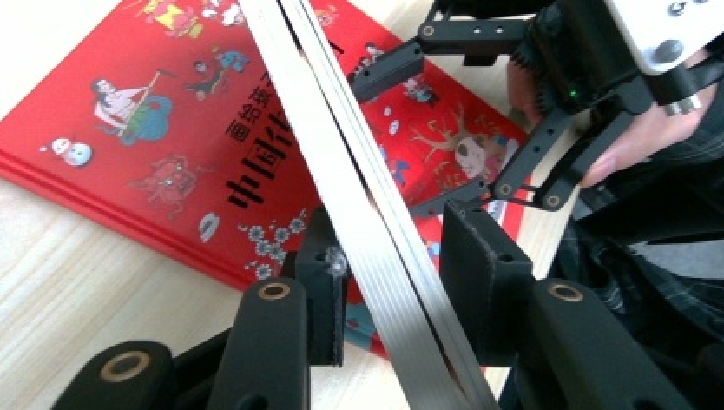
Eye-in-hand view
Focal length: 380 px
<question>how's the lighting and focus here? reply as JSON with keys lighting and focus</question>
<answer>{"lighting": "bright, washed out at upper left", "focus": "slightly soft"}</answer>
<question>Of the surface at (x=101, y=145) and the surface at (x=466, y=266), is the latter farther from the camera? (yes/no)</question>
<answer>No</answer>
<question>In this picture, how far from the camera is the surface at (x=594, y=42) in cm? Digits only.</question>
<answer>15.1</answer>
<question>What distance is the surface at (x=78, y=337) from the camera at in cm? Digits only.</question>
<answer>14.3</answer>
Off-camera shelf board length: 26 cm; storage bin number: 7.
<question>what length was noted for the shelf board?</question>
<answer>26 cm</answer>
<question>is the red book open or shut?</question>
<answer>Shut</answer>
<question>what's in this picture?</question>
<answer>A long pale silvery layered object sits between black gripper jaws above an illustrated red book with Chinese text on a light wood surface, with a second black gripper and a person's hand at the right.</answer>
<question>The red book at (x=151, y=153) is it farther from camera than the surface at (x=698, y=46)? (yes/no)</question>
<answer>Yes</answer>
